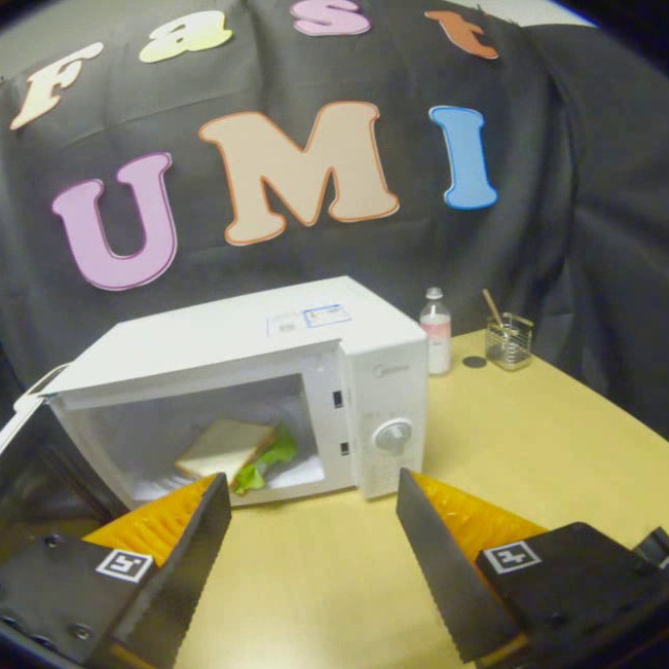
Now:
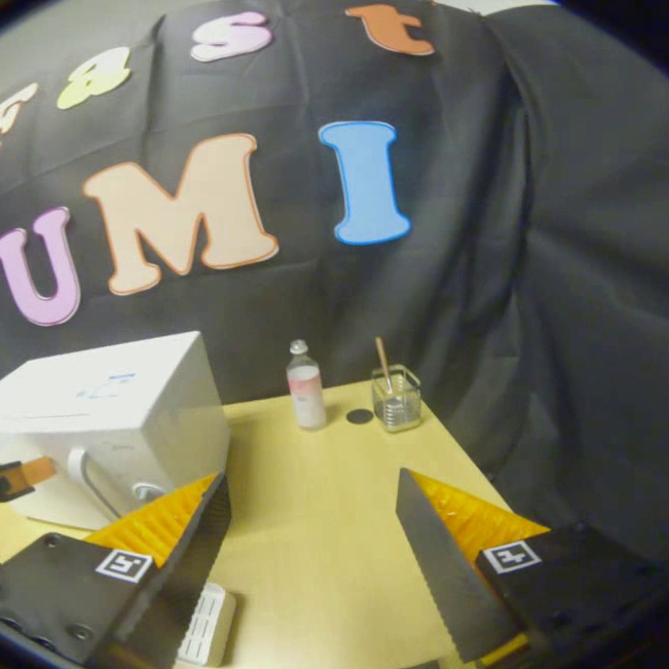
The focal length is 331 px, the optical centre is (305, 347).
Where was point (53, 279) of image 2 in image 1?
[141, 233]
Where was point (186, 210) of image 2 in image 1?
[316, 163]
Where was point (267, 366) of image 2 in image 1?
hidden
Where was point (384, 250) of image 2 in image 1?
[478, 215]
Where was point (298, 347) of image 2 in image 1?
[434, 293]
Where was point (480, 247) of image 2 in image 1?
[543, 219]
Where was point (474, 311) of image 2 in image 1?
[540, 273]
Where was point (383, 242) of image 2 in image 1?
[479, 208]
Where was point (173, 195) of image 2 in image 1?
[302, 148]
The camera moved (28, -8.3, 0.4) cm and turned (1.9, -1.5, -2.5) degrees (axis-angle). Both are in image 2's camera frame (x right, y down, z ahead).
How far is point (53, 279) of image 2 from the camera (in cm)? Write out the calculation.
Match in image 1: (141, 233)
Lens distortion: too large to triangulate
Estimated depth: about 58.5 cm
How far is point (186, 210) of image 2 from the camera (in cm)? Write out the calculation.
Match in image 1: (316, 163)
Lens distortion: too large to triangulate
Estimated depth: about 56.2 cm
